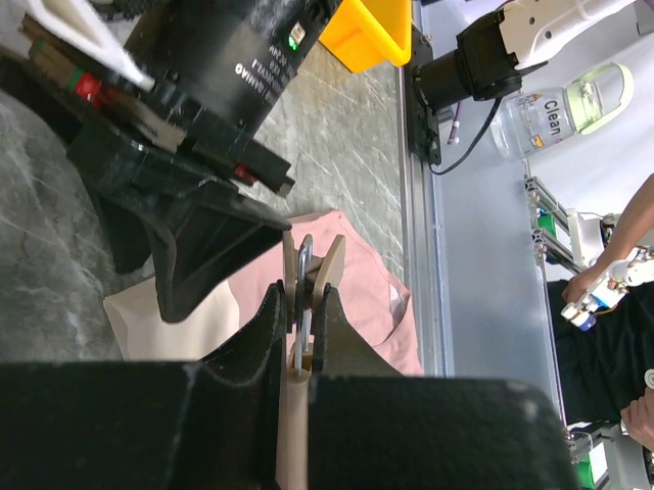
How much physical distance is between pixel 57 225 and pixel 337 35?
11.91 inches

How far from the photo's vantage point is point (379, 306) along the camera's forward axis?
393 millimetres

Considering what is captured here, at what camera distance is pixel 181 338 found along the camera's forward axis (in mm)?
238

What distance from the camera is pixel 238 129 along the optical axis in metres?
0.137

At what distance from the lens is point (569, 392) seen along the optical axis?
95.4 cm

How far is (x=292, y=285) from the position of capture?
14.1 centimetres

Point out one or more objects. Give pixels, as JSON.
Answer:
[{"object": "hanger", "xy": [291, 424]}]

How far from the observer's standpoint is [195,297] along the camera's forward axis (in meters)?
0.196

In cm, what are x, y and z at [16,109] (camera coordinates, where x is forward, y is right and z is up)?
(19.8, -15.4, 6.9)

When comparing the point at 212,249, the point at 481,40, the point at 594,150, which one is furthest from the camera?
the point at 594,150

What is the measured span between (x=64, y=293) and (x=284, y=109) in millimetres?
224

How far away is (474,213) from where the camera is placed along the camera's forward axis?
0.621 meters

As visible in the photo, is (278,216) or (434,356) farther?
(434,356)

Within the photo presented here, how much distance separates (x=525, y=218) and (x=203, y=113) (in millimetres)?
849

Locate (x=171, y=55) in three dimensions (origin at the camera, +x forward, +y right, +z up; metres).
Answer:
(0.131, -0.051, 0.064)

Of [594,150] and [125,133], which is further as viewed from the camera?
[594,150]

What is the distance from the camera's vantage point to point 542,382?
0.731 meters
